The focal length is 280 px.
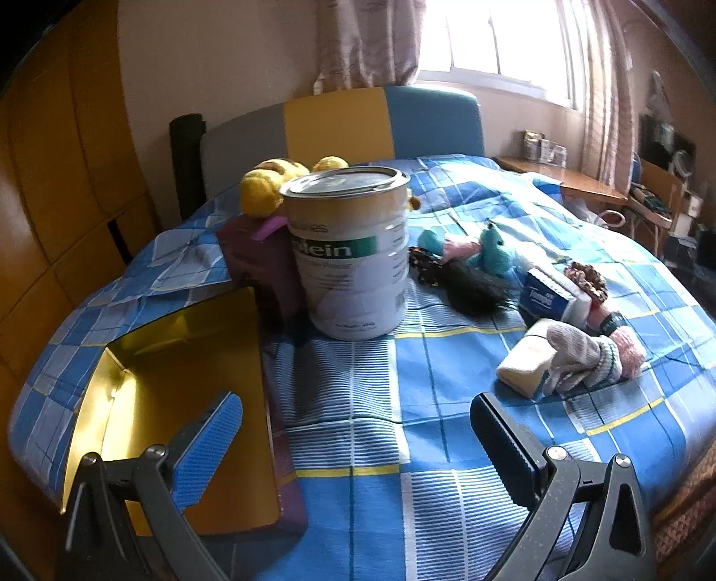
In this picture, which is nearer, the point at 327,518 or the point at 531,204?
the point at 327,518

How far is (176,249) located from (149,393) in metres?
0.51

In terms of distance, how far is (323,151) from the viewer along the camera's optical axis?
85.5cm

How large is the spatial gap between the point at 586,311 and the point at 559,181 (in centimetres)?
84.7

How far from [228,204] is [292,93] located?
651 mm

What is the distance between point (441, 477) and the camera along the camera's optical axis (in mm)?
172

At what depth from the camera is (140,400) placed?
0.27m

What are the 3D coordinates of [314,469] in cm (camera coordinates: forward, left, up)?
(19.6, 3.4, -12.8)

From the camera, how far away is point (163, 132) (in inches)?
35.31

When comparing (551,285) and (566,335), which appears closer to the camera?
(566,335)

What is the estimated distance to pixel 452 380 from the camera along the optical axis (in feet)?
0.82

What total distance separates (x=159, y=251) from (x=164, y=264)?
12.2cm

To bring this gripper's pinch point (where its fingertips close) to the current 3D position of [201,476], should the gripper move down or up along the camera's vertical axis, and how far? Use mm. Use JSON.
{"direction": "down", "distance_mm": 20}

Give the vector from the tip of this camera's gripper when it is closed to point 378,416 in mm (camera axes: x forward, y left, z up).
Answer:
(91, -20, -54)

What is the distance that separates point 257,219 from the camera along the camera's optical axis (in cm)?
30.5

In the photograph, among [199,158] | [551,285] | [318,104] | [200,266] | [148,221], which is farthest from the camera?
[148,221]

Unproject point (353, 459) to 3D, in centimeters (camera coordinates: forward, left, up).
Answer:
(19.5, 0.2, -11.6)

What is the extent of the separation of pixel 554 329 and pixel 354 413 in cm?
19.8

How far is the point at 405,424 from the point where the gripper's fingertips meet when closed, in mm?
116

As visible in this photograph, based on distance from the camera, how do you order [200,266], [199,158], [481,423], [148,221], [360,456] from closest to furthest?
[481,423] → [360,456] → [200,266] → [199,158] → [148,221]

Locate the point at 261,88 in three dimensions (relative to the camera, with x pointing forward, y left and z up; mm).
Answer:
(857, 415, 988)

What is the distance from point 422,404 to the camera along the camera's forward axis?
0.23 m

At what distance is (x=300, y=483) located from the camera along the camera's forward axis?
7.42 inches

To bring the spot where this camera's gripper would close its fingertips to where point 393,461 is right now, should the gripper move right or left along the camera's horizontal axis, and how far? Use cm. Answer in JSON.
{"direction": "right", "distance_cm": 2.9}

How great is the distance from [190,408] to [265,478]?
12.9cm

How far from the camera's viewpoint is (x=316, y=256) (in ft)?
0.81
